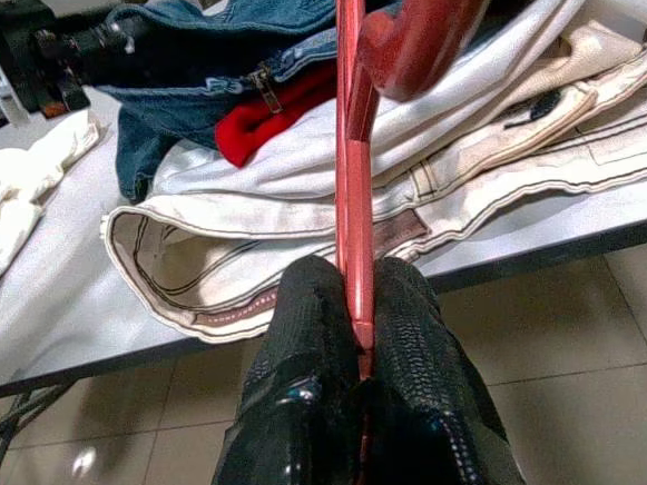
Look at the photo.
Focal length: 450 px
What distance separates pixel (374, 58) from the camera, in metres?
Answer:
Roughly 0.063 m.
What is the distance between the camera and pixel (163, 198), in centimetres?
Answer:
The camera is 24.4 cm from pixel (163, 198).
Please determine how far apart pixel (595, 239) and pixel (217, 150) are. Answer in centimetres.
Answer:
21.4 cm
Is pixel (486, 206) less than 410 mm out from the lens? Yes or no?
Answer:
yes
